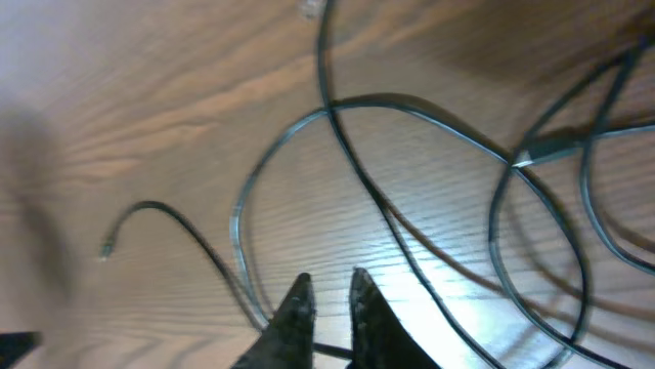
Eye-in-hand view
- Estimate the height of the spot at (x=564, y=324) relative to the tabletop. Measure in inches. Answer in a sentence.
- The spot at (x=564, y=324) is 0.0 inches above the tabletop.
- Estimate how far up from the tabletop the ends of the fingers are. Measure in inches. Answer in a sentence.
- The tool tip's height over the tabletop is 5.0 inches.
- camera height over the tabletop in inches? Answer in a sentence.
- The camera is 8.1 inches above the tabletop.
